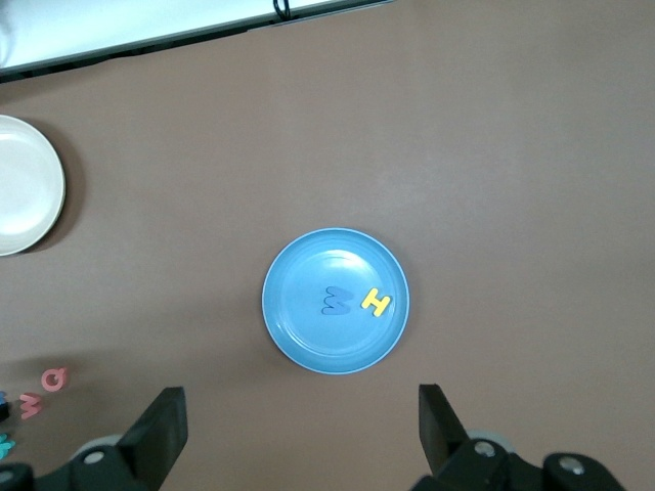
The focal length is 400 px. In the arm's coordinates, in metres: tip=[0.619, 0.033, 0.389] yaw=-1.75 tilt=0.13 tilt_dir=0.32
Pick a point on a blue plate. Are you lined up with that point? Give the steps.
Blue plate: at (335, 297)
Spot straight below the gripper: (337, 289)
Offset right in the picture ≈ -0.003 m
Offset up in the picture ≈ -0.011 m
Picture right, in the arm's axes = (cos(yaw), sin(yaw)) = (cos(-1.75), sin(-1.75)) = (-0.178, -0.984)
Picture up, in the arm's axes = (-sin(yaw), cos(yaw)) = (0.984, -0.178)
Move = offset right × picture right + offset up × picture up = -0.003 × (-0.178, -0.984) + (-0.011) × (0.984, -0.178) = (-0.010, 0.005) m
New position = tip + move = (0.619, 0.033) + (-0.010, 0.005) = (0.609, 0.038) m
Length of the move = √((-0.010)² + 0.005²) = 0.011 m
Lined up (within 0.02 m)? 0.011 < 0.02, so yes
